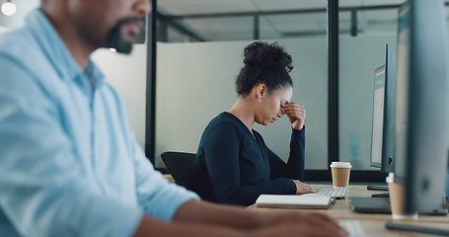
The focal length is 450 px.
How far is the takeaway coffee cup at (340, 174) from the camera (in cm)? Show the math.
Edge pixels: (340, 161), (340, 187)
Actual size ~ 11.5 cm
Size in pixels = 187 - 161 = 26 px
Distance from the camera = focal length * actual size / size in pixels = 450 * 11.5 / 26 = 199.0 cm
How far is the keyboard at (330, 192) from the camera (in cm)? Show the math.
Edge pixels: (316, 192), (347, 192)
Actual size ~ 11.9 cm
Size in pixels = 347 - 316 = 31 px
Distance from the camera = focal length * actual size / size in pixels = 450 * 11.9 / 31 = 172.7 cm
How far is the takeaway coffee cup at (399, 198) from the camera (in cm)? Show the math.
Edge pixels: (392, 172), (399, 219)
Actual size ~ 12.0 cm
Size in pixels = sqrt((399 - 392)**2 + (219 - 172)**2) = 48 px
Distance from the camera = focal length * actual size / size in pixels = 450 * 12.0 / 48 = 112.5 cm
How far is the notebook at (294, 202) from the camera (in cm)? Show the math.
Edge pixels: (255, 201), (333, 201)
Actual size ~ 23.6 cm
Size in pixels = 333 - 255 = 78 px
Distance from the camera = focal length * actual size / size in pixels = 450 * 23.6 / 78 = 136.2 cm
